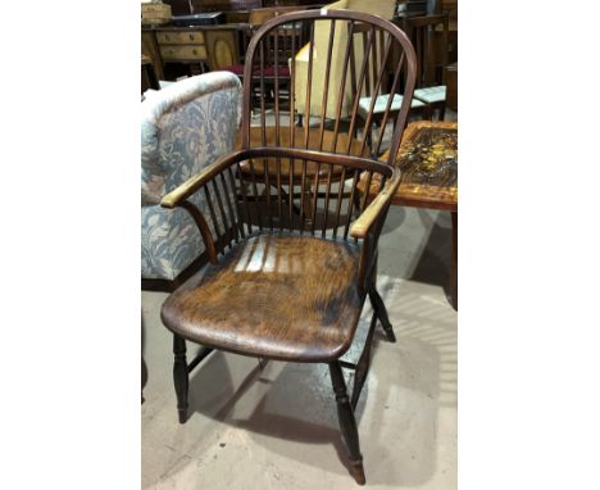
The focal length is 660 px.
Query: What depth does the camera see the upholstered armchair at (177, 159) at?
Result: 2.044 metres
